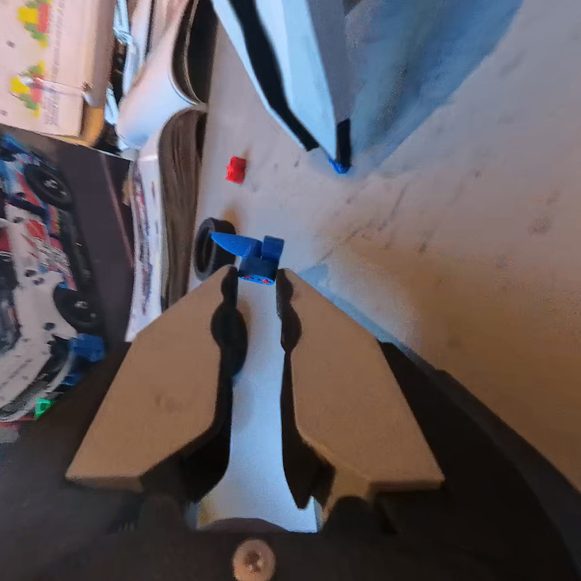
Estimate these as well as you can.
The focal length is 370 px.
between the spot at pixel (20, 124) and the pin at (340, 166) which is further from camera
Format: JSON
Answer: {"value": "spot at pixel (20, 124)"}
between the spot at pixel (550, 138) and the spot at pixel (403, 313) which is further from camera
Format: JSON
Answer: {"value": "spot at pixel (403, 313)"}
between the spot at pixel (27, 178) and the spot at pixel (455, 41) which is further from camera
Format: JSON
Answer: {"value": "spot at pixel (27, 178)"}
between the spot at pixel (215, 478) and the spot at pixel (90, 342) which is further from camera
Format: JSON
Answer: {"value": "spot at pixel (90, 342)"}
